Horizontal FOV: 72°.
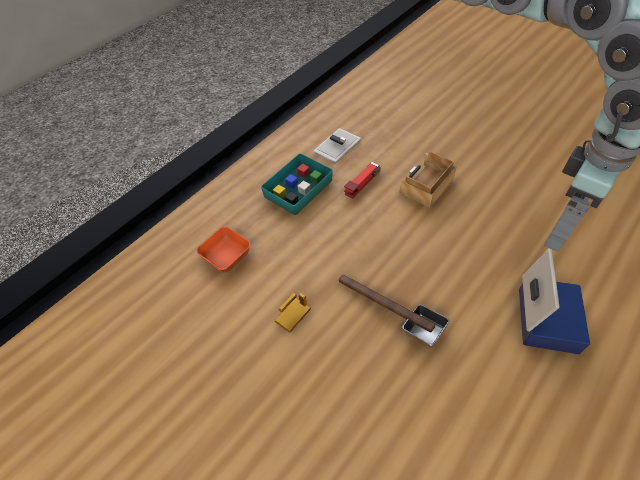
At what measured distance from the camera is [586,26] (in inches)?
21.33

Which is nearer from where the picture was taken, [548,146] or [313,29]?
[548,146]

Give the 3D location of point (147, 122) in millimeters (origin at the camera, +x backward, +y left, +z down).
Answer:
(-2914, 1149, -783)

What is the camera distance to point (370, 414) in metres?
0.901

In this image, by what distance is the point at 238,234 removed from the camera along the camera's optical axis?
3.815 feet

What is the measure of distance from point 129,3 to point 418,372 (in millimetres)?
3881

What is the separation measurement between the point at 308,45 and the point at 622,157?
10.473 feet

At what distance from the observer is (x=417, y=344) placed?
98.9cm

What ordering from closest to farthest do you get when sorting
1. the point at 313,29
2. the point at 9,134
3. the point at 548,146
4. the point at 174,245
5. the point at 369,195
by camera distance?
the point at 174,245
the point at 369,195
the point at 548,146
the point at 9,134
the point at 313,29

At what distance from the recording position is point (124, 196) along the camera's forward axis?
127.1 cm

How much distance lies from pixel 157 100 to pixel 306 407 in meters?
2.757

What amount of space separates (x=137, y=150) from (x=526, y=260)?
241.3 cm

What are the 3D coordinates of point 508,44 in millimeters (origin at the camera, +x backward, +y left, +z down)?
(-1739, -750, -777)

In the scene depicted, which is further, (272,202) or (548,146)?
(548,146)

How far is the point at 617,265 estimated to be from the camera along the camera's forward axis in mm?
1093

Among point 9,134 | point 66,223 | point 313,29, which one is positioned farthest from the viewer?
point 313,29

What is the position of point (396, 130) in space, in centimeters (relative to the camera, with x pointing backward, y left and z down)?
(-144.8, -25.3, -36.3)

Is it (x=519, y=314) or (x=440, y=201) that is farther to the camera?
(x=440, y=201)

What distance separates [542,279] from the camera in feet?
3.006

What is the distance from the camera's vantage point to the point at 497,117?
146.6 centimetres

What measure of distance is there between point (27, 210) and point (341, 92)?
197.3 cm

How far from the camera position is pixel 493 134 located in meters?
1.414

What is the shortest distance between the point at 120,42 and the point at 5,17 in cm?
79.9
